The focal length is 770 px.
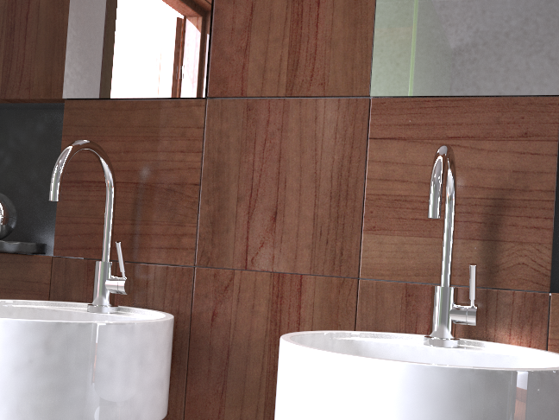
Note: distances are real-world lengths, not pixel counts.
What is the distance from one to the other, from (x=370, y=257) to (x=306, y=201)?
0.50 feet

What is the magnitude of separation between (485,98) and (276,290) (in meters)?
0.49

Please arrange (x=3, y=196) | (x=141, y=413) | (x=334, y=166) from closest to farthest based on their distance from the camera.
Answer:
(x=141, y=413), (x=334, y=166), (x=3, y=196)

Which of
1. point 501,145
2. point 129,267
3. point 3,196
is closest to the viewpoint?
point 501,145

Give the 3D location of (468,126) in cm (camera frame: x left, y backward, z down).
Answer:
(-32, -129, -14)

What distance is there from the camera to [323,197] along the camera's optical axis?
1.36 m

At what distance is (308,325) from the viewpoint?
4.43 feet

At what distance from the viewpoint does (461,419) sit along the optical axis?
2.83 feet

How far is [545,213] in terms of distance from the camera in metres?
1.23

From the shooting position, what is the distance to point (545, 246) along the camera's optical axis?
4.03 feet

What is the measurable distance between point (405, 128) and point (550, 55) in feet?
0.85

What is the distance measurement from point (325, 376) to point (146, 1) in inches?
35.4

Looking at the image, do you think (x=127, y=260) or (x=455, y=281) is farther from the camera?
(x=127, y=260)

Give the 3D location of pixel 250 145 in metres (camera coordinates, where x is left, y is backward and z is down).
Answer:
(0.05, -1.42, -0.12)

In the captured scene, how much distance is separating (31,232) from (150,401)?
2.16 ft

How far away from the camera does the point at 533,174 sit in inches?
49.0

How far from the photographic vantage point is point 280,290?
1372 millimetres

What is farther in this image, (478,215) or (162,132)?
(162,132)

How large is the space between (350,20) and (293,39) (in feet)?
0.36

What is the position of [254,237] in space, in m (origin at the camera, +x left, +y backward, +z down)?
(0.04, -1.40, 0.05)

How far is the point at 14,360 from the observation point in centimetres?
108

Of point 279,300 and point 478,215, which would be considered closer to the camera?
point 478,215

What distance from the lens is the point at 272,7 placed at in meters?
1.42
